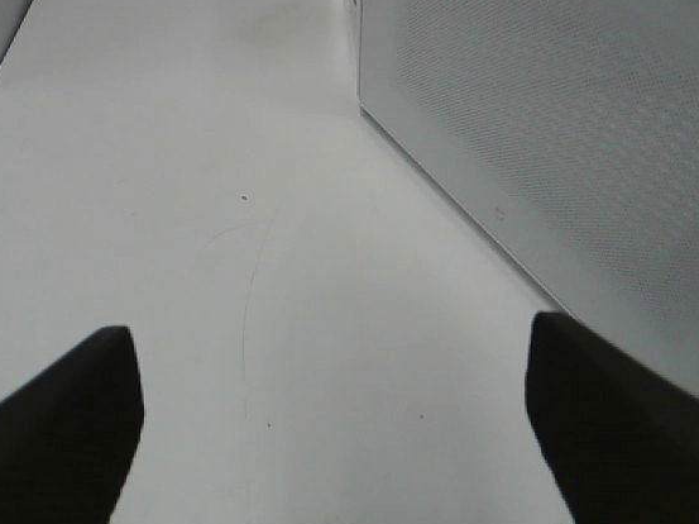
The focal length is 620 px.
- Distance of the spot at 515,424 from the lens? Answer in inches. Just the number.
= 15.2
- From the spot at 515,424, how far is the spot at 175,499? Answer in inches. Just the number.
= 7.9
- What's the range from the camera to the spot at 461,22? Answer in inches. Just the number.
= 15.0
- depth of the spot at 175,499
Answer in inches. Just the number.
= 14.1
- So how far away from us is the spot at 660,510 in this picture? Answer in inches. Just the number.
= 3.2
